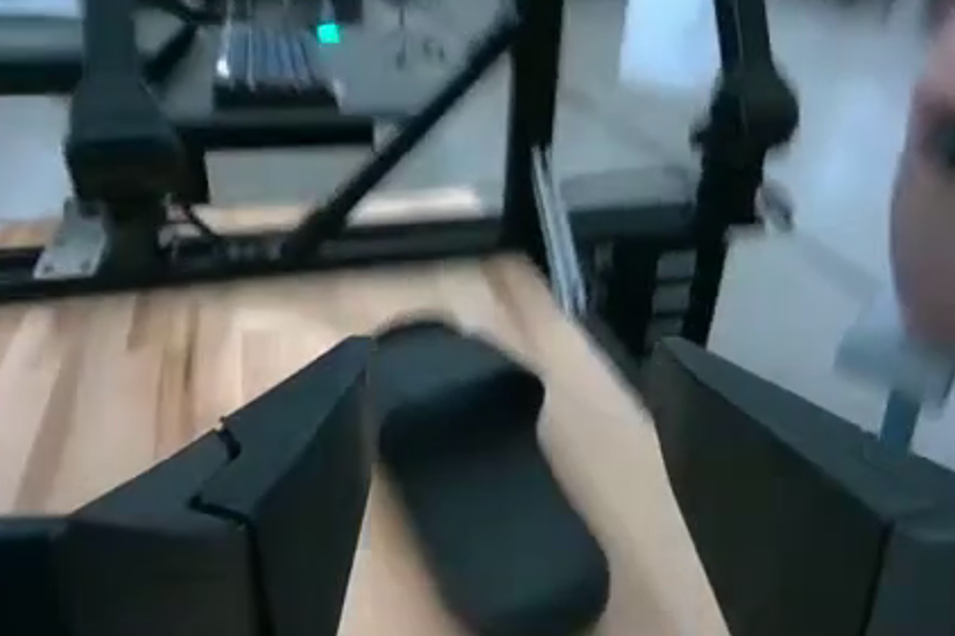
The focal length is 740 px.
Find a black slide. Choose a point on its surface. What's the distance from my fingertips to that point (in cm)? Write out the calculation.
Where the fingertips would meet: at (518, 366), depth ≈ 11.0 cm
Black slide: at (505, 539), depth ≈ 38.6 cm
Forward = object depth - fingertip depth = 38.6 - 11.0 = 27.6 cm
Right of the fingertips ≈ 1.9 cm
Down from the fingertips ≈ 14.0 cm
Straight-line distance = √(forward² + right² + down²) = √(27.6² + 1.9² + 14.0²) = 31.0 cm
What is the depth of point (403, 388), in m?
0.45
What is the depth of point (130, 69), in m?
0.60
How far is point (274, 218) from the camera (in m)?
0.74
